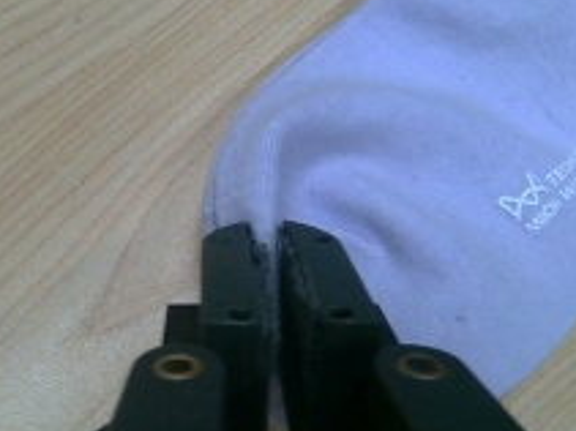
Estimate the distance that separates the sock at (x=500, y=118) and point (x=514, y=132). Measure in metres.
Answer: 0.004 m
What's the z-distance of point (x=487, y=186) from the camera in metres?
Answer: 0.126 m
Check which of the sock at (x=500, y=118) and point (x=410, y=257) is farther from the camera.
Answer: The sock at (x=500, y=118)
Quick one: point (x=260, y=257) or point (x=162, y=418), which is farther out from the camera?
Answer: Point (x=260, y=257)
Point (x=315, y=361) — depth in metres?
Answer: 0.076 m
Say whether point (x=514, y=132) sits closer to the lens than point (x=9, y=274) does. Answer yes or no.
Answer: No
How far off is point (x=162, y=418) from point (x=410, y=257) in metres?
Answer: 0.064 m
